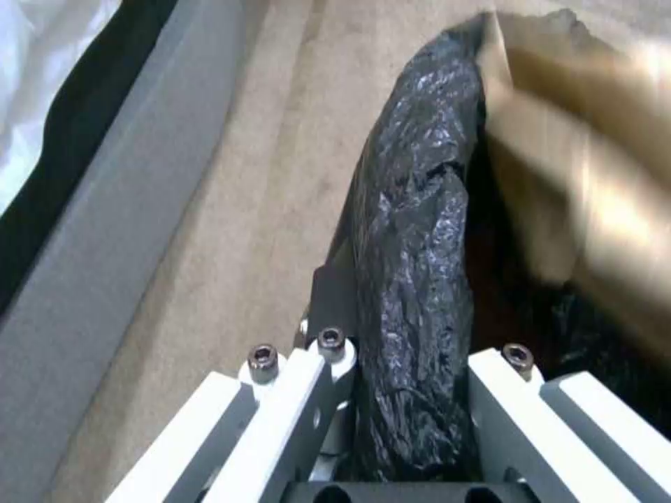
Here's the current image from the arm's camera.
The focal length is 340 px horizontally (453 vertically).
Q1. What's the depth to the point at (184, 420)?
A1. Roughly 0.074 m.

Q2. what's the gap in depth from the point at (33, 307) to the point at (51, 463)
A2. 0.058 m behind.

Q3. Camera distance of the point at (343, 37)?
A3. Depth: 0.857 m.

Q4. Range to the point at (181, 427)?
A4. Roughly 0.073 m from the viewpoint.

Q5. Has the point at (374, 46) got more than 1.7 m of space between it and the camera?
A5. no

